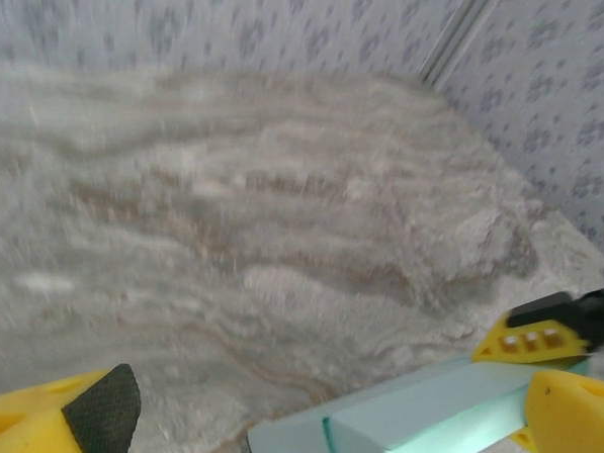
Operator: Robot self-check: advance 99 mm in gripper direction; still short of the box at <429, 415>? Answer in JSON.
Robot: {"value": false}
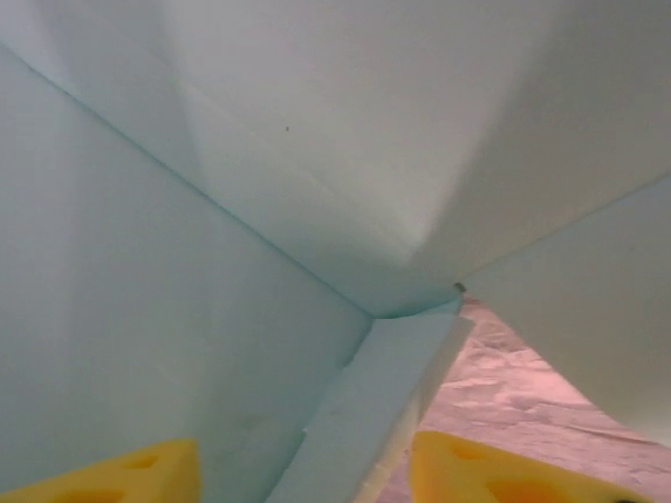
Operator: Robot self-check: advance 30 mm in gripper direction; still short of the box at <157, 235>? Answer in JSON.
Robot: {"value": true}
